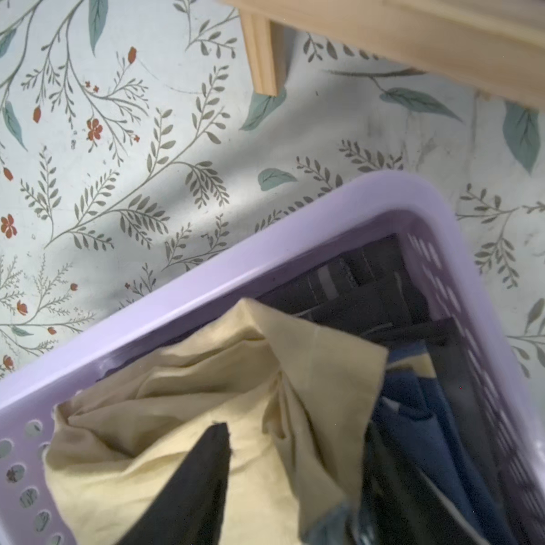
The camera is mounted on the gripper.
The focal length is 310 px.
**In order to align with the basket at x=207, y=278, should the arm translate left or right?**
Left.

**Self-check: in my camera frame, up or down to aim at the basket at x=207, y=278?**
Up.

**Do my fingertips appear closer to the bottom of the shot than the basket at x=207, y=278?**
Yes.

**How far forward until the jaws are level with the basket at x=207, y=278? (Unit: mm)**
27 millimetres.

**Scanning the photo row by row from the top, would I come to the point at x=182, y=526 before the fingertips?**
No.

